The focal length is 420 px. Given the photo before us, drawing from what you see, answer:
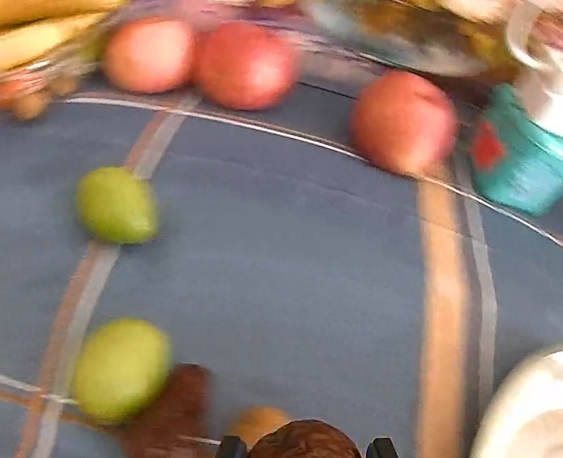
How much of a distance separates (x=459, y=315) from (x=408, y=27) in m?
0.247

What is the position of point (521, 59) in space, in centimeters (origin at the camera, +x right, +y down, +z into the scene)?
(16.5, -13.4, 25.1)

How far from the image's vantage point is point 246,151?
11.70 inches

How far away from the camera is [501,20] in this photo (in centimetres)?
30.1

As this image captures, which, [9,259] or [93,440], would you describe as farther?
[9,259]

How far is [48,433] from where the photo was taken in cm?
16.3

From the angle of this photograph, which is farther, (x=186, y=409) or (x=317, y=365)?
(x=317, y=365)

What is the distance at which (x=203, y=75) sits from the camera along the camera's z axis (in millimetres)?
313

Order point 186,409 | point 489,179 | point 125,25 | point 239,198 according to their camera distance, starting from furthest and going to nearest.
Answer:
point 489,179, point 125,25, point 239,198, point 186,409

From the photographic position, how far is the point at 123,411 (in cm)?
15.9

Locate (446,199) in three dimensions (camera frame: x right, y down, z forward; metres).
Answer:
(0.128, -0.028, 0.313)

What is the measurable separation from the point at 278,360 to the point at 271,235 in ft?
0.257

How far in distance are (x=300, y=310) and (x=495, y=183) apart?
0.215 metres

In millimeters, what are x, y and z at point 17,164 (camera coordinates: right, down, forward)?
(-189, -59, 261)

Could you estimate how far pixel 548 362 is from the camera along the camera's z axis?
0.682 feet

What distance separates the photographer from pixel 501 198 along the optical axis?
1.081ft

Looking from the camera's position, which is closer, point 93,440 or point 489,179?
point 93,440

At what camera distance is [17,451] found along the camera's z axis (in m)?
0.153

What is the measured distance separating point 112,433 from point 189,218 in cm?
13.2

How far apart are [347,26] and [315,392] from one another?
11.80 inches

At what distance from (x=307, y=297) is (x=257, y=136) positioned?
0.453 ft

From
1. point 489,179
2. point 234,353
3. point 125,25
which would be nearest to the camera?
point 234,353

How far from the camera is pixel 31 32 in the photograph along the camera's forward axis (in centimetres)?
25.9
